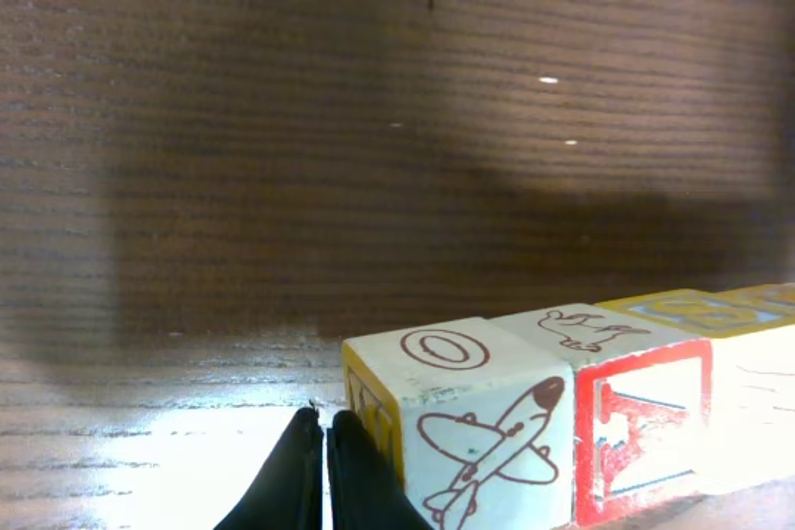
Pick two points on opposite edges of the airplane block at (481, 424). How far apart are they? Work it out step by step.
True size ~ 3.5 cm
Edges: (365, 424), (573, 424)
Size in the image = 573 - 365 = 208 px
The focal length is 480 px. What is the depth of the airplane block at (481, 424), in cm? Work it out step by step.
Depth = focal length * true size / size in the image = 480 * 3.5 / 208 = 8.1 cm
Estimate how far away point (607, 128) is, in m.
0.132
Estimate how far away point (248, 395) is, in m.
0.120
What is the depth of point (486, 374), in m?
0.080
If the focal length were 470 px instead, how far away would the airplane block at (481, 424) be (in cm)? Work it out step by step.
Depth = focal length * true size / size in the image = 470 * 3.5 / 208 = 7.9 cm
